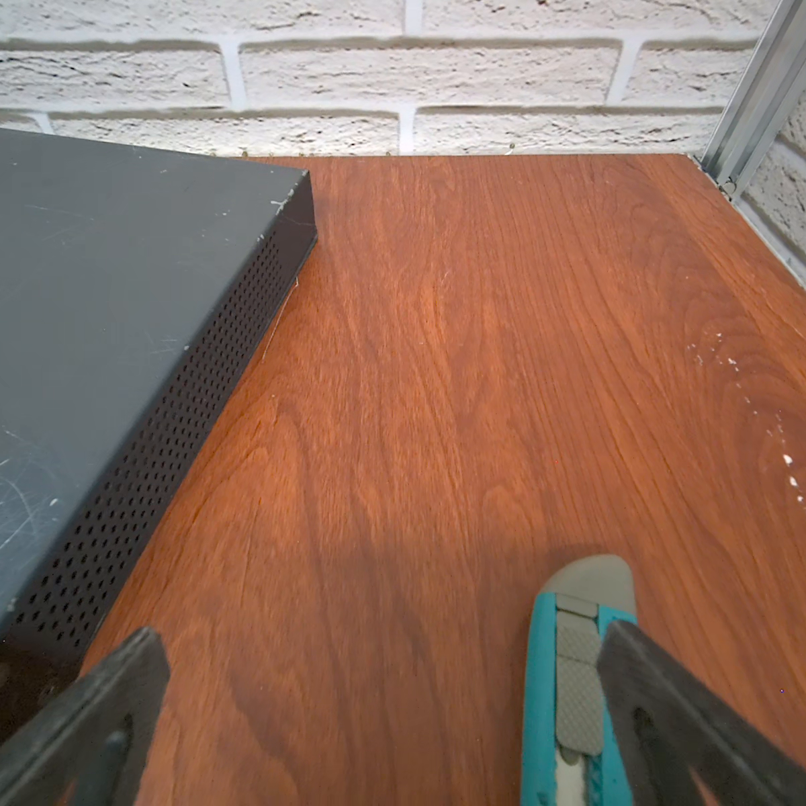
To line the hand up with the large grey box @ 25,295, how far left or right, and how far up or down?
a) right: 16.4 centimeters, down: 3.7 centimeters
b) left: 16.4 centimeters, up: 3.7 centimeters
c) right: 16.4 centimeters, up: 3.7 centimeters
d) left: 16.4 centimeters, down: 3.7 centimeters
b) left: 16.4 centimeters, up: 3.7 centimeters

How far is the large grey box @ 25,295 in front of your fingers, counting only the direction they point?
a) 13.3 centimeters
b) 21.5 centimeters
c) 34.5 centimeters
a) 13.3 centimeters

